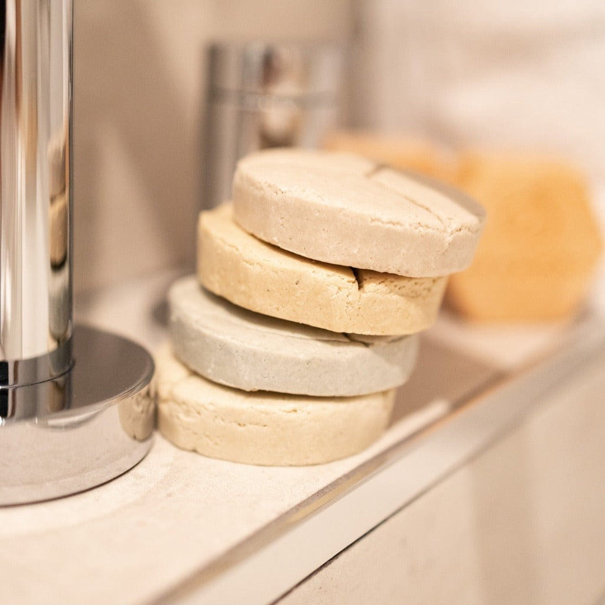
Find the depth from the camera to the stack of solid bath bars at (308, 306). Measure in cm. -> 30.3 centimetres
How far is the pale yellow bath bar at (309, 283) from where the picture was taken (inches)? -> 11.8 inches
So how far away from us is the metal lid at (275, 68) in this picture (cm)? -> 39.2 centimetres
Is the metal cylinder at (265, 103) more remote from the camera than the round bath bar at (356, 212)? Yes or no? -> yes
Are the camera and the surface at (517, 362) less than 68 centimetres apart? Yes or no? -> yes
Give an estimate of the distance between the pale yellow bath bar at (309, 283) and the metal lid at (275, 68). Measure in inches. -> 4.7 inches
